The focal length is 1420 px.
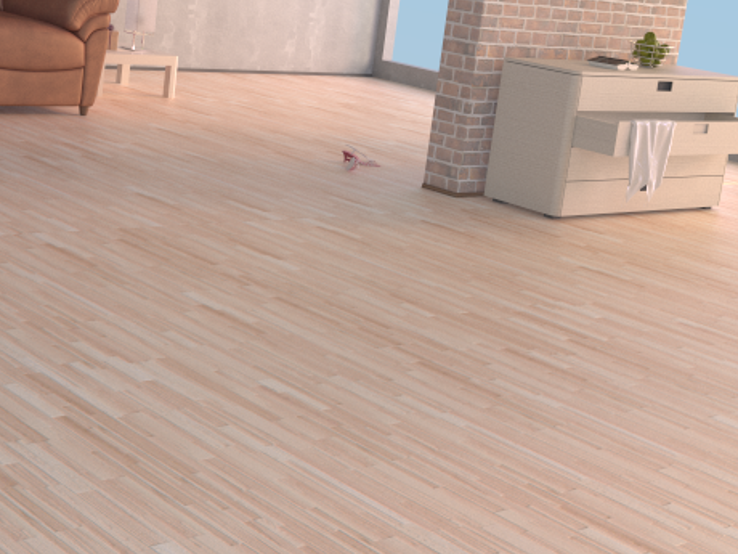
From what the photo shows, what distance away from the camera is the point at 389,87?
32.7 ft

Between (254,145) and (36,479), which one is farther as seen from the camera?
(254,145)

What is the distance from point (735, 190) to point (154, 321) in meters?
4.34

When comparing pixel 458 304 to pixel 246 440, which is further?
pixel 458 304

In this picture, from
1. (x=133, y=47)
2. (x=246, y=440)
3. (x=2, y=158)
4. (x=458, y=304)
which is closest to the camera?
(x=246, y=440)

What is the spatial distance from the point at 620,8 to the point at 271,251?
102 inches

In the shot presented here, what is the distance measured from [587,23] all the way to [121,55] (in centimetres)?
270

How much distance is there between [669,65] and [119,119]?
267 centimetres

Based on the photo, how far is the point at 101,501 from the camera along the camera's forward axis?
8.43 feet

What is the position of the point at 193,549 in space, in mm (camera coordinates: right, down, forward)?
(-300, 463, 2432)

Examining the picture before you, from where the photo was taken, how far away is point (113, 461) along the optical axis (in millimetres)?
2757

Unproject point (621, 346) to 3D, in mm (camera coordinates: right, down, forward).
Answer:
(713, 193, 4079)

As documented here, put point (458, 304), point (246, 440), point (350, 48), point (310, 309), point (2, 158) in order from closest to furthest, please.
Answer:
point (246, 440), point (310, 309), point (458, 304), point (2, 158), point (350, 48)

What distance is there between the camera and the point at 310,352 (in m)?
3.62

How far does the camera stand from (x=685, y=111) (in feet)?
20.4

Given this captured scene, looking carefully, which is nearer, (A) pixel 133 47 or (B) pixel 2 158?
(B) pixel 2 158

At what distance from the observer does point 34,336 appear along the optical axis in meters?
3.45

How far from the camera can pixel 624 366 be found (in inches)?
153

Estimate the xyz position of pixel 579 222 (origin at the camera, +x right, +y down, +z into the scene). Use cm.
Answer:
(86, -23, 586)

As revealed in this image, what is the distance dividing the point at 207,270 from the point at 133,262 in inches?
8.8

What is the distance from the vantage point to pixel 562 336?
13.4ft

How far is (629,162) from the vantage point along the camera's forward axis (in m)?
5.67

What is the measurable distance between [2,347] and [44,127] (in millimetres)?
3302
